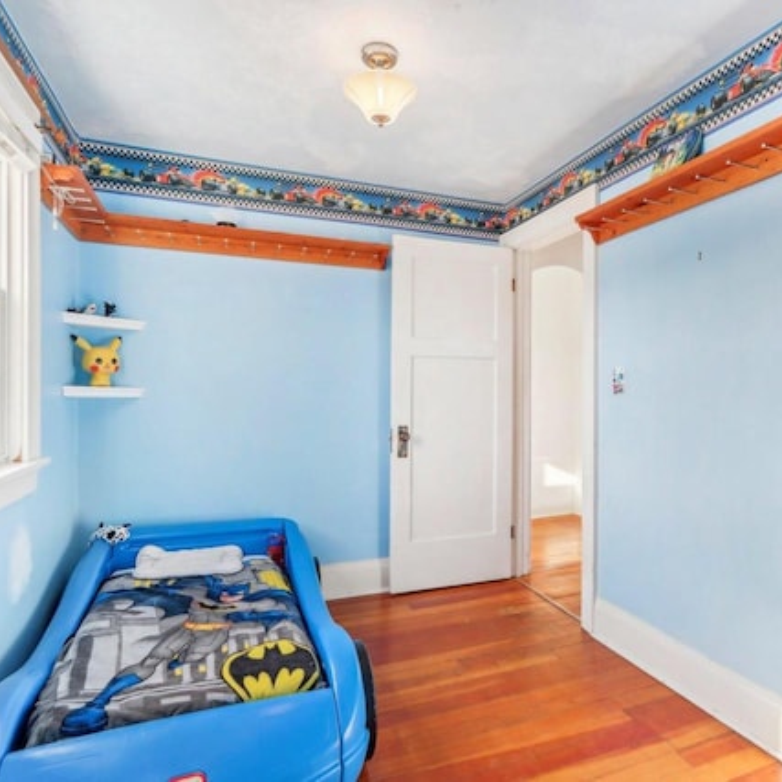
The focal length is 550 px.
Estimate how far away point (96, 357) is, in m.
2.682
